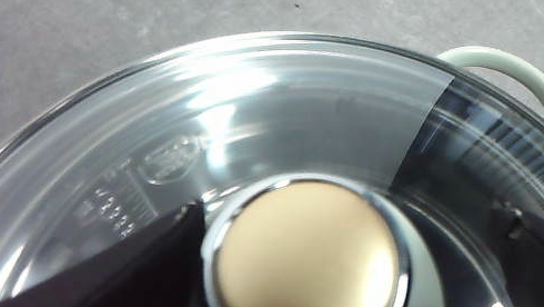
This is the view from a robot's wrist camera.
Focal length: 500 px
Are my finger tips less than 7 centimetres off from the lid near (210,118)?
No
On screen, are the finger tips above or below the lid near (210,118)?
Below
